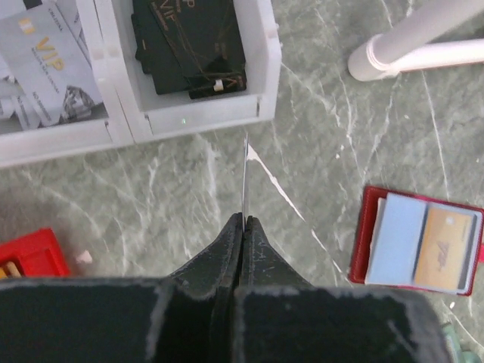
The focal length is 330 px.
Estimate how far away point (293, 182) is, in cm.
33.0
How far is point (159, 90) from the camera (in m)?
0.286
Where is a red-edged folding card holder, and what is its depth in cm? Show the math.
Pixel: (425, 260)
Edges: (437, 290), (454, 203)
Size in pixels = sqrt((454 - 437)^2 + (290 - 203)^2) = 89 px
Real size ≈ 9.9 cm
Depth = focal length * real size / size in pixels = 330 * 9.9 / 89 = 36.7 cm
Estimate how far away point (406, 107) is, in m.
0.356
